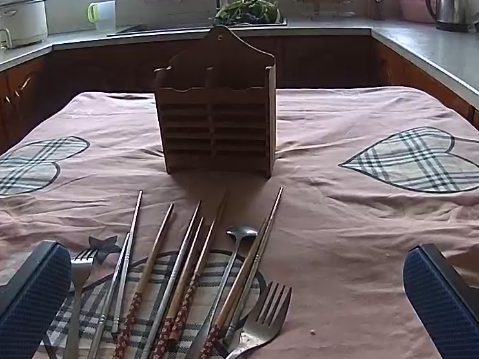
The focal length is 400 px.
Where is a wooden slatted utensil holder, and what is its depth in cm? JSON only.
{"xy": [218, 89], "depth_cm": 47.5}
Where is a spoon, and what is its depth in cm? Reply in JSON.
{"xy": [243, 232], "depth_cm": 38.1}
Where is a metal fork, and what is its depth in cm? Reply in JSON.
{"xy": [261, 330], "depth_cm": 26.7}
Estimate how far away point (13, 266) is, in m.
0.332
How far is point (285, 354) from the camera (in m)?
0.244
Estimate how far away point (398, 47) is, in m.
1.131
